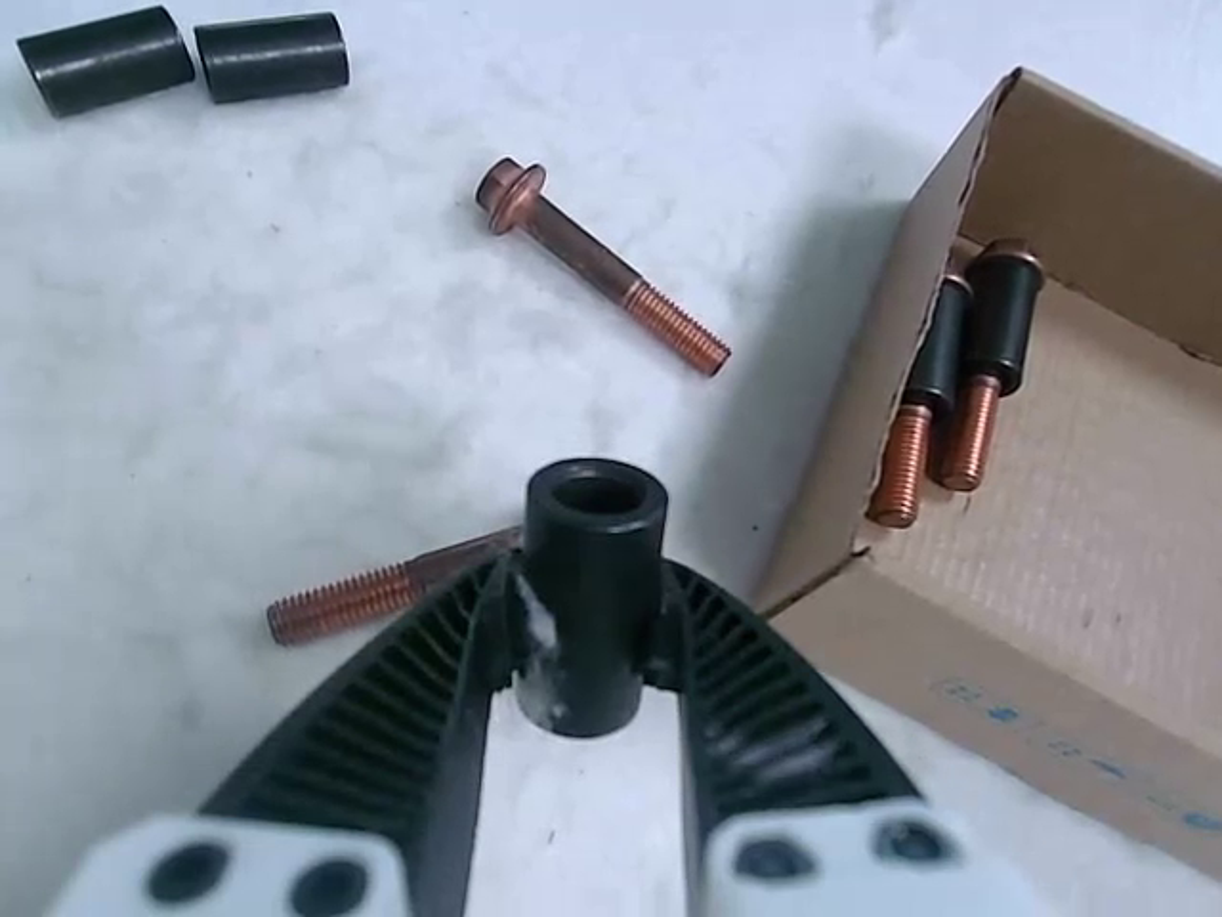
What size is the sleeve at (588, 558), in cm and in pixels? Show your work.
Actual span: about 4.2 cm
Endpoints: (581, 738), (593, 459)
Apparent span = sqrt((593 - 581)^2 + (738 - 459)^2) = 279 px
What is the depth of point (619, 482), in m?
0.129
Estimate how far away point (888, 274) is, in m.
0.235
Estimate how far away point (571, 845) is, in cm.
16.6
